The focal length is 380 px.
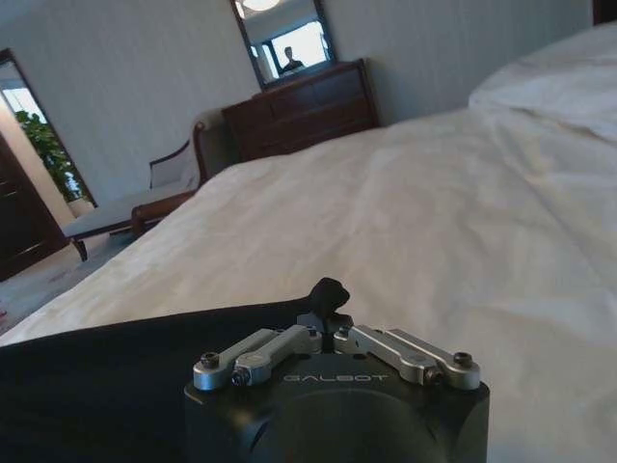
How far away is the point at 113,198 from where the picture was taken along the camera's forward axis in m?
4.142

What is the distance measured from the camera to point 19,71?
374.7 cm

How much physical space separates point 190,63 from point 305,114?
1300 mm

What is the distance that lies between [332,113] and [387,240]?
8.069 feet

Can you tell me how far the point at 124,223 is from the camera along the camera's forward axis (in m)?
3.232

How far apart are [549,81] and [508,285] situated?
62.2 cm

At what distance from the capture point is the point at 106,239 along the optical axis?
416.1 cm

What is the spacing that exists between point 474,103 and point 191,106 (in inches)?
113.61

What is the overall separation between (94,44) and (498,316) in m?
4.205

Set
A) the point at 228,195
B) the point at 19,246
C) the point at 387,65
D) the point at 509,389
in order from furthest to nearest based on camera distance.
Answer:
the point at 19,246
the point at 387,65
the point at 228,195
the point at 509,389

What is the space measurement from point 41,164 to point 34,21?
1732mm

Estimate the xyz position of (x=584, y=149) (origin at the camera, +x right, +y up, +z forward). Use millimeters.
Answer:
(432, 132, 576)

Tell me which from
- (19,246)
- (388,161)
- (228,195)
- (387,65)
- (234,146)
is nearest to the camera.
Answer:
(388,161)

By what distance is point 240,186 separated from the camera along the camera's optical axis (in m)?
1.132

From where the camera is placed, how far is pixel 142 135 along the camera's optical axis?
12.299ft

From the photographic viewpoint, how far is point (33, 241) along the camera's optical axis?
14.174 ft

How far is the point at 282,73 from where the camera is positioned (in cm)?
317.2

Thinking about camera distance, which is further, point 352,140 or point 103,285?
point 352,140

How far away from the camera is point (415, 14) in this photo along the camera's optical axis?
2.825 meters

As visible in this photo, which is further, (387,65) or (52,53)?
(52,53)

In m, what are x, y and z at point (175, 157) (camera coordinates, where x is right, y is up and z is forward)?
(-1.234, 0.747, 3.617)

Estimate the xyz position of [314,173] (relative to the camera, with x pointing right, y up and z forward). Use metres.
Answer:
(0.027, 0.163, 0.989)

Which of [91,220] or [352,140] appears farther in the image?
[91,220]
